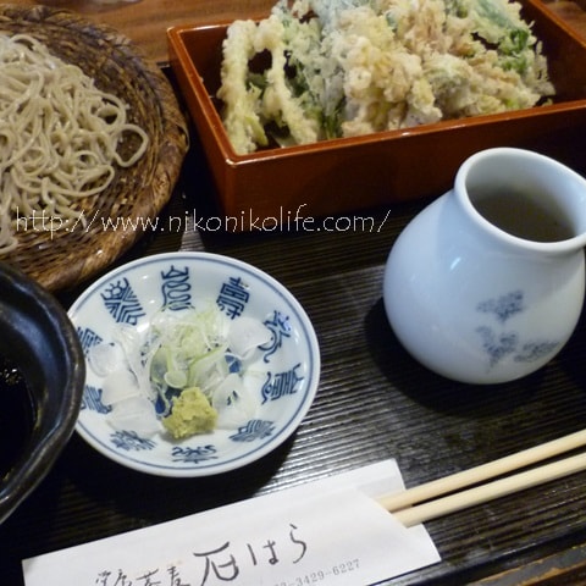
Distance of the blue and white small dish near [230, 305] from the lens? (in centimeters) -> It's roughly 39.4 cm from the lens.
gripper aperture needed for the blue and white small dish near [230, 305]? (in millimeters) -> Approximately 100 mm.
